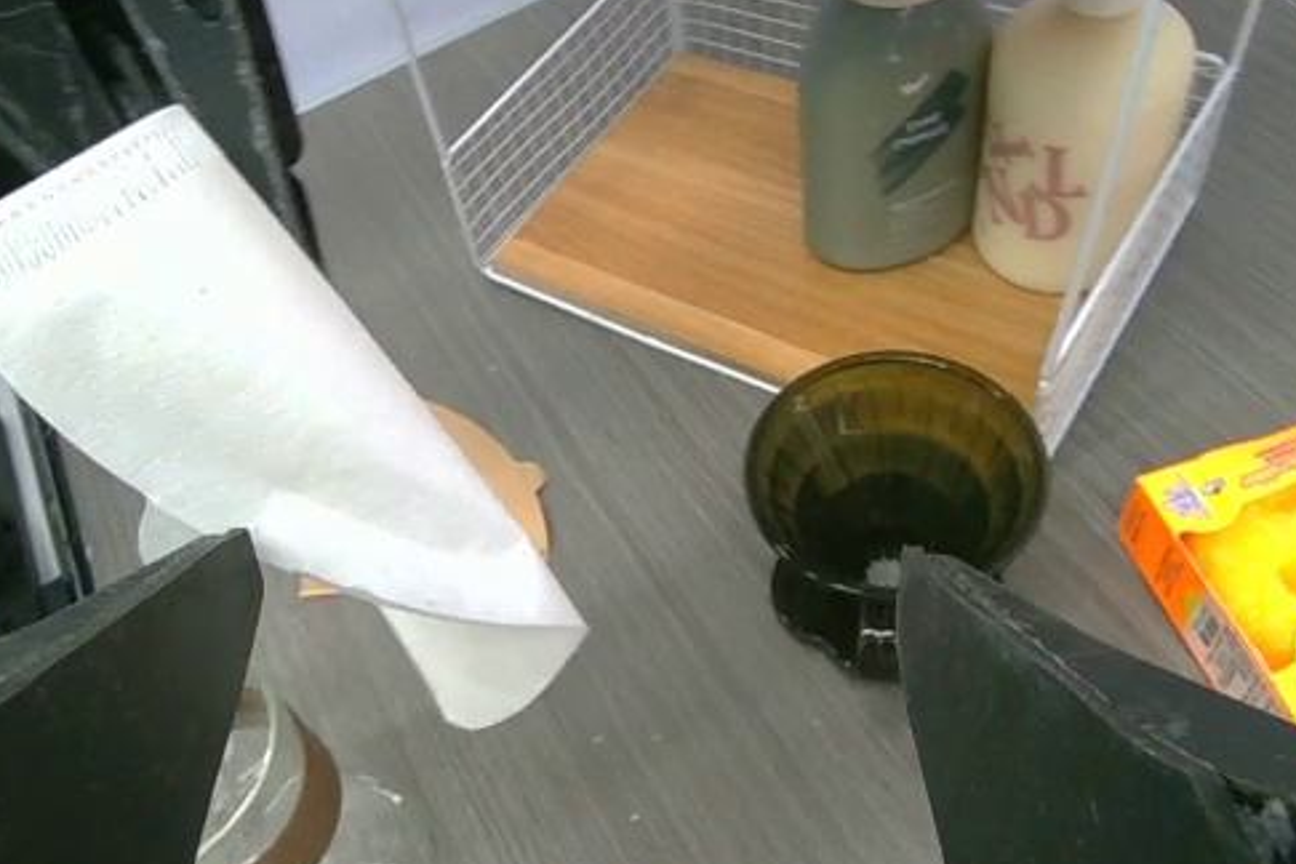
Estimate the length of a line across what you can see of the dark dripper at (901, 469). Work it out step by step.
Actual size ≈ 12.2 cm
Opposite edges: (773, 601), (989, 380)
Size in pixels = √((989 - 773)² + (601 - 380)²) = 309 px
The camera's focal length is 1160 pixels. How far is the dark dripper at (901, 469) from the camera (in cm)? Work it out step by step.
Distance = focal length × actual size / size in pixels = 1160 × 12.2 / 309 = 45.8 cm
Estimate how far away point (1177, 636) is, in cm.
43.9
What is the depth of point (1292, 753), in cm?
8.1
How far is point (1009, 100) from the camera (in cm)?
46.5
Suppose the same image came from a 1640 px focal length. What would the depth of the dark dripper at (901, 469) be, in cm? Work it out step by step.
Distance = focal length × actual size / size in pixels = 1640 × 12.2 / 309 = 64.8 cm
